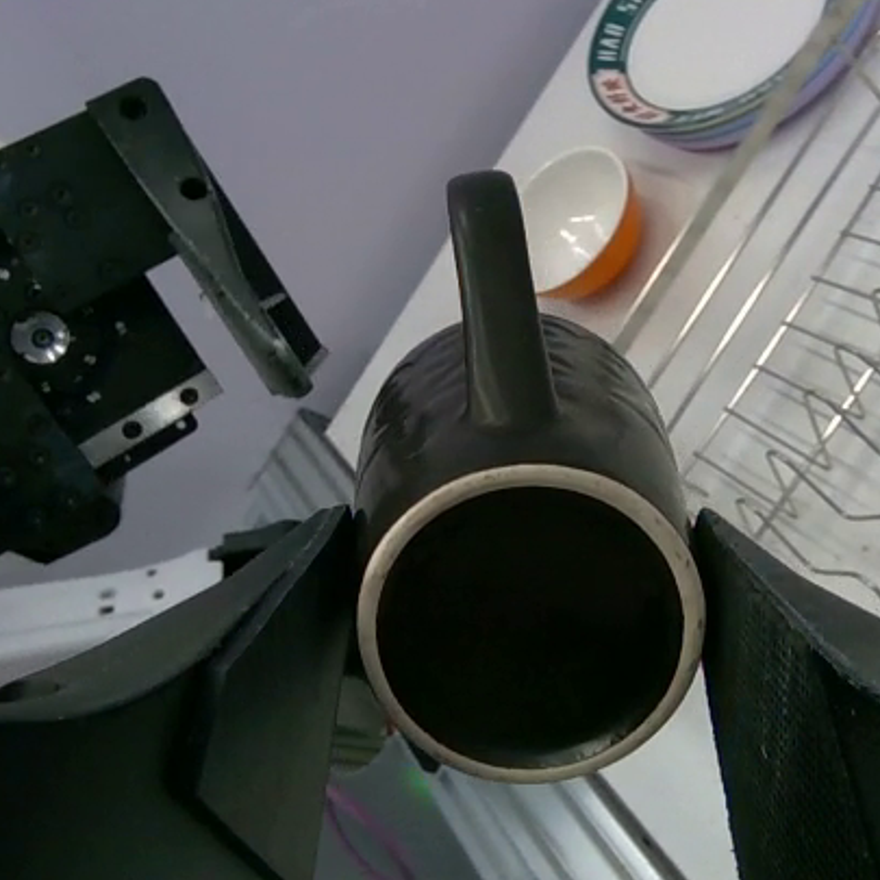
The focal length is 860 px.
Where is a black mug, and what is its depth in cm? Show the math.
Position in the image: (533, 600)
Endpoints: (530, 261), (530, 781)
Apparent size = 781 - 261 = 520 px
Real size ~ 7.9 cm
Depth = focal length * real size / apparent size = 860 * 7.9 / 520 = 13.1 cm
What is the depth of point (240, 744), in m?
0.081
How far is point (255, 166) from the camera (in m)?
0.707
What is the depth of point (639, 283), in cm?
60.0
